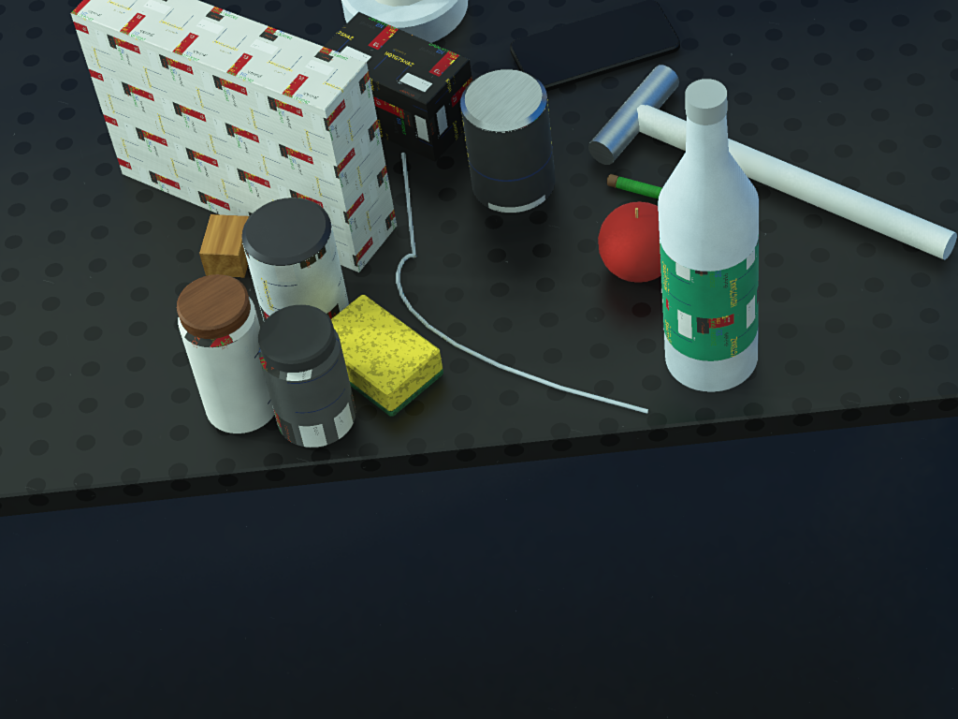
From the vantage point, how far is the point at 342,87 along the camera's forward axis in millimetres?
1764

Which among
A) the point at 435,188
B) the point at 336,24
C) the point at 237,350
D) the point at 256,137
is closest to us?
the point at 237,350

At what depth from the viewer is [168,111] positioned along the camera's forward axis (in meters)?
1.882

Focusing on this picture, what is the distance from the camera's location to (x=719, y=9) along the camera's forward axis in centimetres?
206.7

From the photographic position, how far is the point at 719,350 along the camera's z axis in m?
1.747

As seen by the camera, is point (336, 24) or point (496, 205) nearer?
point (496, 205)

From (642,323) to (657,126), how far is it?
209 mm

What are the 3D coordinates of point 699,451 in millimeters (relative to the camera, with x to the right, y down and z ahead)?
(258, 108, 2574)

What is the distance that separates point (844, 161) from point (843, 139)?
0.027m

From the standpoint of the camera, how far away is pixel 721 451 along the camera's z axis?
8.435 ft

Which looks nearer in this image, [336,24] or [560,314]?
[560,314]

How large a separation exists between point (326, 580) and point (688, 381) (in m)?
0.834

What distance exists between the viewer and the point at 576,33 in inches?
80.87

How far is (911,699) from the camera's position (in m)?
2.345

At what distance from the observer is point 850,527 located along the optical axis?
2488 millimetres

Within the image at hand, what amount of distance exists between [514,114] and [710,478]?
0.813m

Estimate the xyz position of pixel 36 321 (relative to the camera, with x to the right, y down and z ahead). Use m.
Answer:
(-0.384, -0.033, 1.906)
